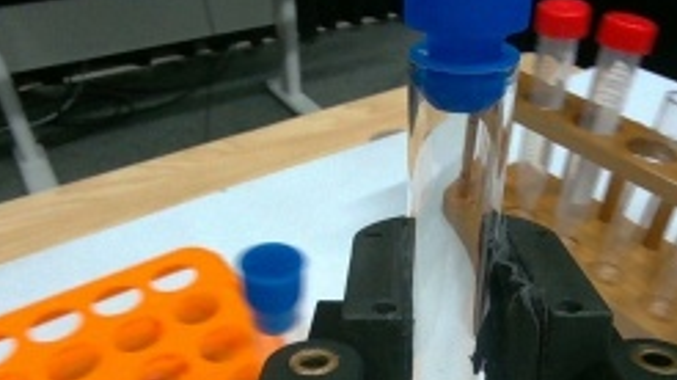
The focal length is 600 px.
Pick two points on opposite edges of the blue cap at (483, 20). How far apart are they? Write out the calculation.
Physical span ~ 1.3 cm
Opposite edges: (405, 17), (526, 22)
Apparent span = sqrt((526 - 405)**2 + (22 - 17)**2) = 121 px
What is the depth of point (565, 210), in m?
0.303
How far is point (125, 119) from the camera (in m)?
1.760
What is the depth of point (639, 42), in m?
0.245
